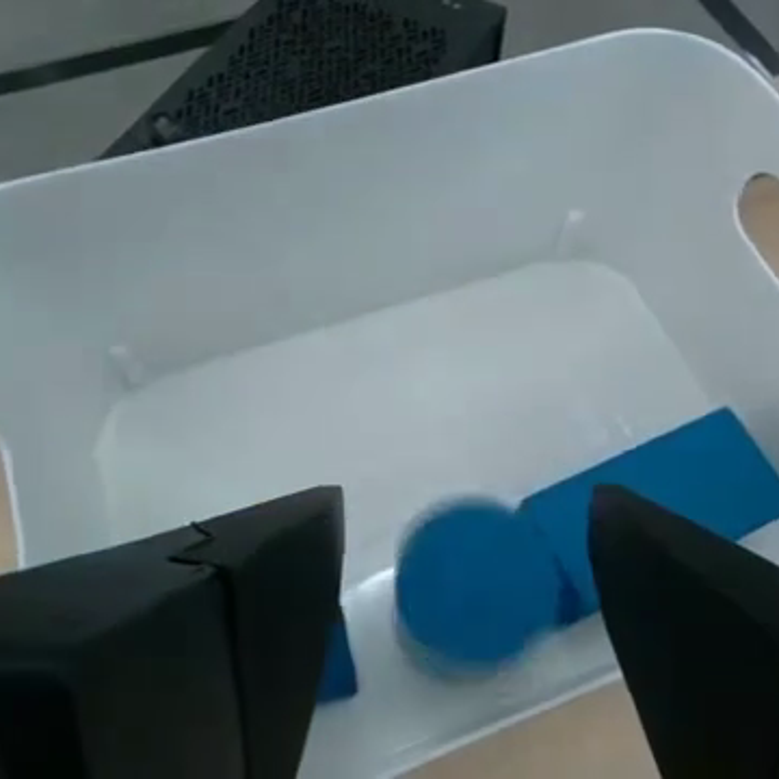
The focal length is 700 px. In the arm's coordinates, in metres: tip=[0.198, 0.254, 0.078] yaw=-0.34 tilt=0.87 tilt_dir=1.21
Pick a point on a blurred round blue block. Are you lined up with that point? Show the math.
Blurred round blue block: pixel (464, 583)
Going straight down, the gripper lands at: (451, 566)
Offset right in the image ≈ 0.002 m
Offset up in the image ≈ -0.002 m
Image right, in the arm's axes = (cos(yaw), sin(yaw)) = (cos(-0.34), sin(-0.34)) = (0.943, -0.333)
Image up, in the arm's axes = (-sin(yaw), cos(yaw)) = (0.333, 0.943)
Move = offset right × image right + offset up × image up = 0.002 × (0.943, -0.333) + (-0.002) × (0.333, 0.943) = (0.001, -0.003) m
New position = tip + move = (0.198, 0.254) + (0.001, -0.003) = (0.199, 0.251) m
Distance to move = √(0.001² + (-0.003)²) = 0.003 m
Lined up (within 0.02 m)? 0.003 < 0.02, so yes
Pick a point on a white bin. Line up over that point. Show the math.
White bin: pixel (29, 260)
Going straight down, the gripper lands at: (451, 566)
Offset right in the image ≈ -0.094 m
Offset up in the image ≈ 0.068 m
Image right, in the arm's axes = (cos(yaw), sin(yaw)) = (cos(-0.34), sin(-0.34)) = (0.943, -0.333)
Image up, in the arm's axes = (-sin(yaw), cos(yaw)) = (0.333, 0.943)
Move = offset right × image right + offset up × image up = -0.094 × (0.943, -0.333) + 0.068 × (0.333, 0.943) = (-0.066, 0.095) m
New position = tip + move = (0.198, 0.254) + (-0.066, 0.095) = (0.132, 0.349) m
Distance to move = √((-0.066)² + 0.095²) = 0.116 m
Lined up to begin with (within 0.02 m)? 0.116 ≥ 0.02, so no
